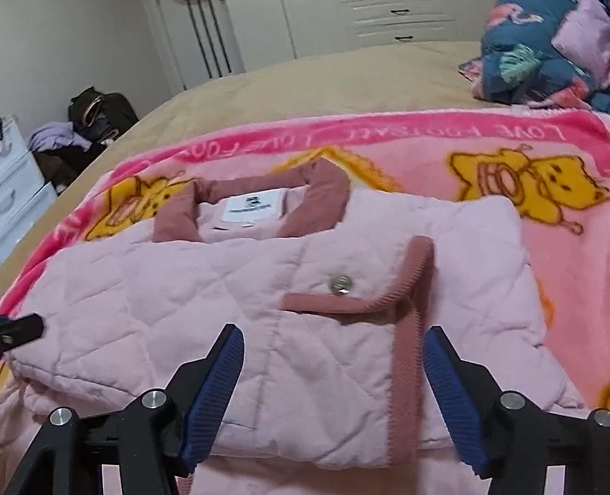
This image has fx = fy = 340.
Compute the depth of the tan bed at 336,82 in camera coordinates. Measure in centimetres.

94.6 cm

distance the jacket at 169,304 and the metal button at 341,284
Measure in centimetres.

12.3 cm

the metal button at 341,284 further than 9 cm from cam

yes

